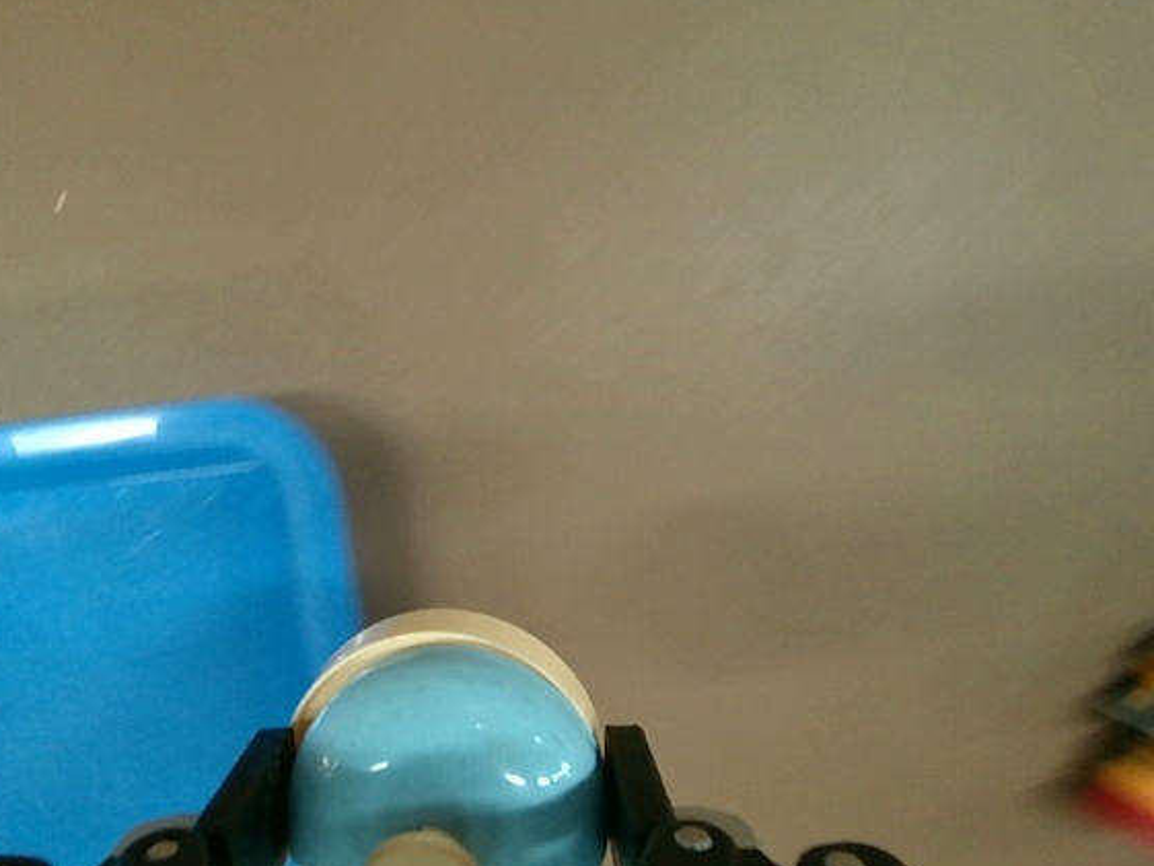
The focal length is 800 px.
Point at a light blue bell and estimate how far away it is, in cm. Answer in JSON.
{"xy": [447, 795], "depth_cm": 12.9}
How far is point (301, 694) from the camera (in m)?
0.29
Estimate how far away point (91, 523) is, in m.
0.28
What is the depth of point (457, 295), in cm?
27.2
